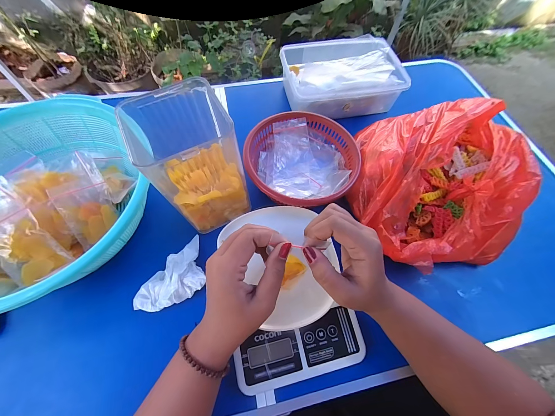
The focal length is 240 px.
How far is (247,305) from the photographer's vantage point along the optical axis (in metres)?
0.21

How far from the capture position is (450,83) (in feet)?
1.89

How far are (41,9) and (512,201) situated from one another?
85.92 inches

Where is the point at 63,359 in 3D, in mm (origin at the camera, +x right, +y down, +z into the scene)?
(-266, 189, 293)

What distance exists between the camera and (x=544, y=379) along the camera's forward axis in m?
0.85

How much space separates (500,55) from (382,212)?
215.6 centimetres

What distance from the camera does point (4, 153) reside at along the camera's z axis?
1.189 feet

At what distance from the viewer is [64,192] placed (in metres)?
0.31

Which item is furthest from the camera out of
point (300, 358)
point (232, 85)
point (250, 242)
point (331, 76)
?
point (232, 85)

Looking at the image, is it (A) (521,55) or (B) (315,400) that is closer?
(B) (315,400)

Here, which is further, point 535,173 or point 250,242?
point 535,173

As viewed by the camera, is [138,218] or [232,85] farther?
[232,85]

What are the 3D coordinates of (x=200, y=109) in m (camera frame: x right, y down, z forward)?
(-0.098, -0.126, 0.302)

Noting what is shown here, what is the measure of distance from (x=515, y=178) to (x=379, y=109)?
27.2 cm

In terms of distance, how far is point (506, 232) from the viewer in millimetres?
331

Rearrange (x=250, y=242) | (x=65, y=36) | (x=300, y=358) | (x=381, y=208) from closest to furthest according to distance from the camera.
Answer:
(x=250, y=242) → (x=300, y=358) → (x=381, y=208) → (x=65, y=36)

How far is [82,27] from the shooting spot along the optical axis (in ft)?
4.66

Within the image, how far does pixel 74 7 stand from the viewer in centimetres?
134.7

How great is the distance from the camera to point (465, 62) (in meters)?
1.70

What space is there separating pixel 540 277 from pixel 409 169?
25.7 centimetres

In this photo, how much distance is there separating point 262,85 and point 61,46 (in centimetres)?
177.6

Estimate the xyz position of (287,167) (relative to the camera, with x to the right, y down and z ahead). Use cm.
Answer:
(1.8, -7.1, 40.6)

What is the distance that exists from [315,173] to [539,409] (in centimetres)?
36.3
